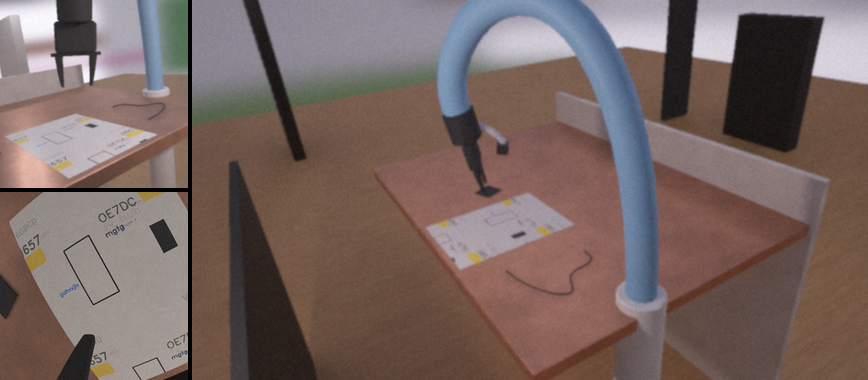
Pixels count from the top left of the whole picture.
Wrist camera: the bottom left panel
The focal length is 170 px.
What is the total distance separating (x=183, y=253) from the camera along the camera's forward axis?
0.557 ft

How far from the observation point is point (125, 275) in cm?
19.2

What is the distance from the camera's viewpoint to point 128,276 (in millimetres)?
191

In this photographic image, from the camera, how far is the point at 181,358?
0.631 ft

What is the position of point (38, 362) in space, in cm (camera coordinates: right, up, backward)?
(-9.5, -12.4, -25.3)

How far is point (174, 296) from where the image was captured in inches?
7.14

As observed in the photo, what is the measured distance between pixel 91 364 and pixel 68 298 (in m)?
0.100

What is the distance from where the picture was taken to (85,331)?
8.59 inches

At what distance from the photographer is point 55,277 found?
8.45 inches

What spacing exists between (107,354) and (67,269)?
4.84 inches

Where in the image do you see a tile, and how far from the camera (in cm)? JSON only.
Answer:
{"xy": [1, 296], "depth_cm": 24.1}

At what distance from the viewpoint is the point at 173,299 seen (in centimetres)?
18.2

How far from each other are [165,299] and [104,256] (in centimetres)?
8.8

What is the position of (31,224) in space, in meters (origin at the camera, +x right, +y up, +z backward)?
(-0.086, 0.082, -0.211)
